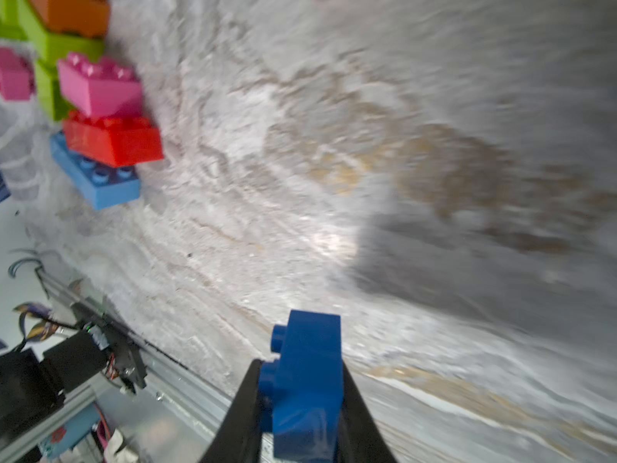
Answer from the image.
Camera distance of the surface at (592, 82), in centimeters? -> 6.8 centimeters
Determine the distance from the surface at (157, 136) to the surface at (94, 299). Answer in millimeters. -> 333 millimeters
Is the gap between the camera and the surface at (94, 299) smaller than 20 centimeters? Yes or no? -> No
